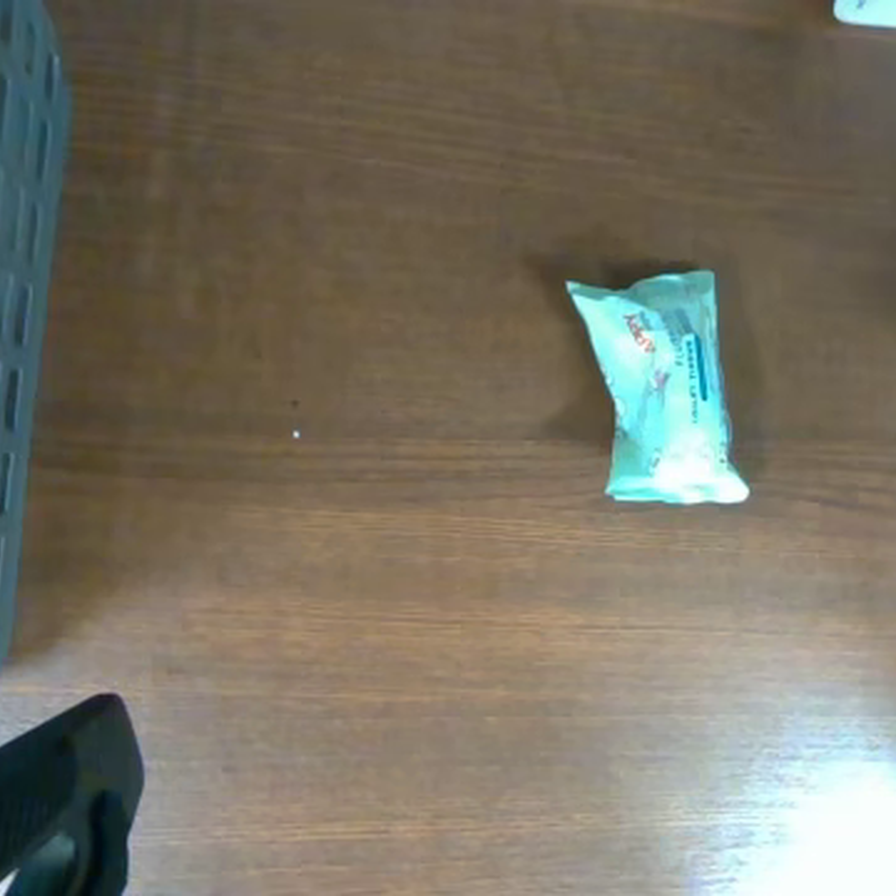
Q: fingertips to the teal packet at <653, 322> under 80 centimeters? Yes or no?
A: Yes
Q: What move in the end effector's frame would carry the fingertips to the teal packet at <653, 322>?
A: Right by 5.3 centimeters; down by 4.7 centimeters; forward by 31.6 centimeters
